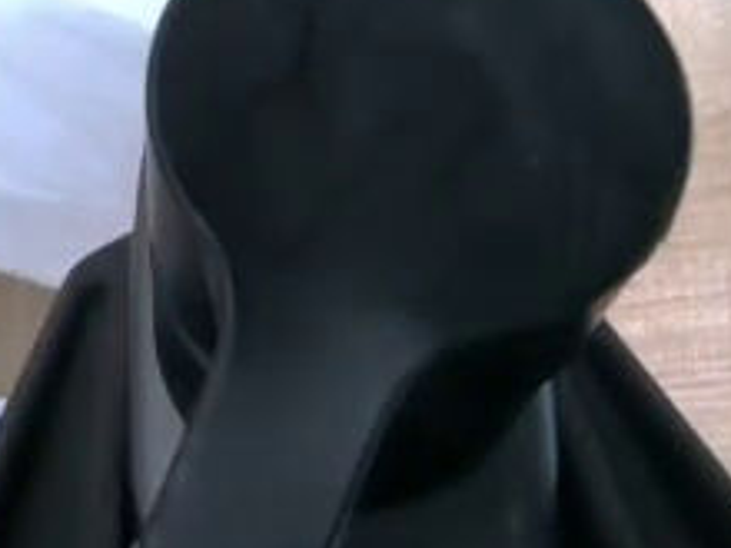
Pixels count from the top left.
Estimate, in the real 3D scene, the distance from the point at <503, 31> to the point at <520, 181>. Give it in centimeters.
-> 1.0 cm
What distance is the point at <536, 476> from the camera at?
[1] 8.7 cm [2] 18.3 cm
-> [1]
What depth would a depth sensor at the camera report for the point at <397, 44>?
[1] 6.7 cm [2] 3.7 cm
-> [1]
